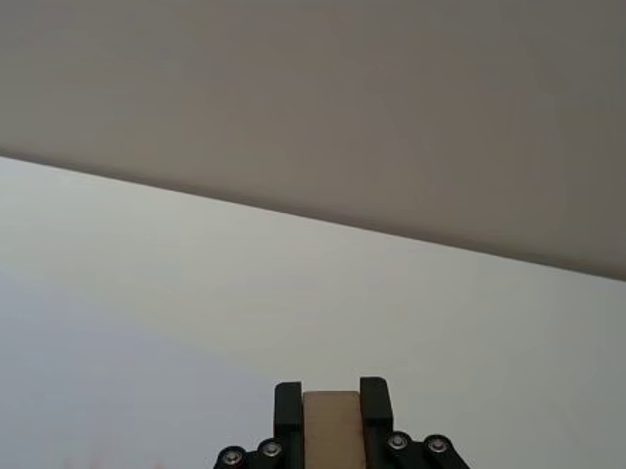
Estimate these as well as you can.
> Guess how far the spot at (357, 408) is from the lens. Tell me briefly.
About 15.7 centimetres from the camera.
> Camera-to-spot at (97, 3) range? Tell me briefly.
The camera is 37.2 centimetres from the spot at (97, 3).
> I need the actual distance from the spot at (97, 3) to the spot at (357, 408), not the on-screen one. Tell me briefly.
roughly 33.3 centimetres
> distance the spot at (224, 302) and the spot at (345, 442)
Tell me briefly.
It comes to 20.3 centimetres.
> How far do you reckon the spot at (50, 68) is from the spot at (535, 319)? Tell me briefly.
Around 37.9 centimetres.
